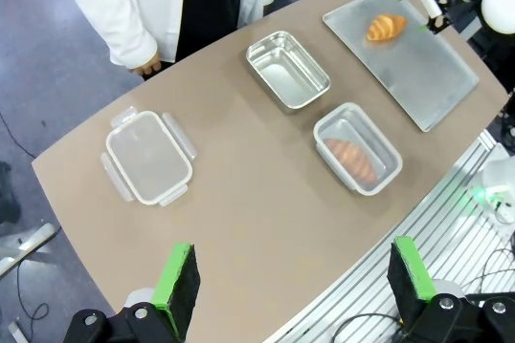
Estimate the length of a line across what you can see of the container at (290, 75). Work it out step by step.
Real size ≈ 18.3 cm
Edge pixels: (262, 40), (311, 101)
Size in pixels = sqrt((311 - 262)^2 + (101 - 40)^2) = 78 px
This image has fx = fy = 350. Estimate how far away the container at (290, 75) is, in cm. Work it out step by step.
Distance from the camera = focal length * real size / size in pixels = 350 * 18.3 / 78 = 82.1 cm
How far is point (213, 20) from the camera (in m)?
0.791
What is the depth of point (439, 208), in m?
0.932
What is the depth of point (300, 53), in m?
0.792
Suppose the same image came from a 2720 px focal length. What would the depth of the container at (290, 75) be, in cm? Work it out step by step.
Distance from the camera = focal length * real size / size in pixels = 2720 * 18.3 / 78 = 638.2 cm
